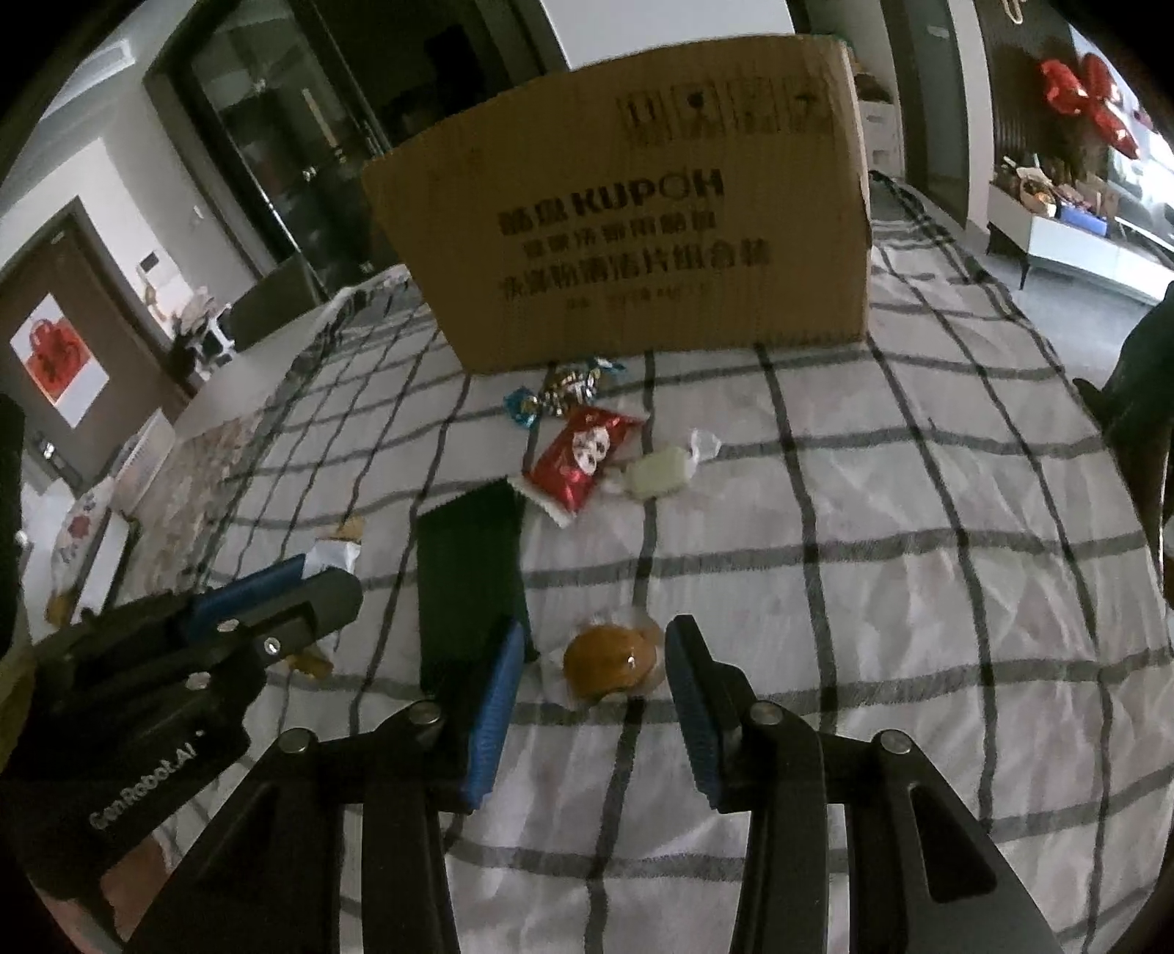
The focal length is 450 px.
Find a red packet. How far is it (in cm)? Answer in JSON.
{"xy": [560, 481], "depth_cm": 17.7}
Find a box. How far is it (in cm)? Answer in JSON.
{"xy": [670, 197], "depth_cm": 15.1}
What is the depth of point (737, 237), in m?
0.16
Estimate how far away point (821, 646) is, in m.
0.12
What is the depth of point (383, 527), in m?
0.22
